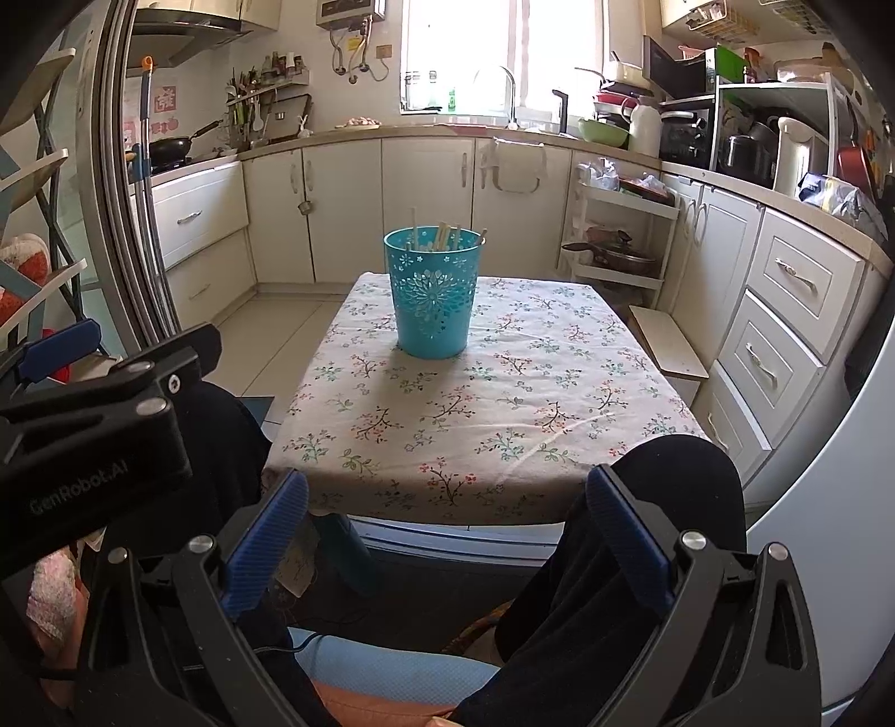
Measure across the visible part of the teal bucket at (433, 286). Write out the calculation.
Physical size ≈ 10.5 cm
Edges: (392, 292), (474, 292)
Apparent size = 474 − 392 = 82 px
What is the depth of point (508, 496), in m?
0.31
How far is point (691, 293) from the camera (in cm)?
86.8
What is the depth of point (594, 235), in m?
1.10
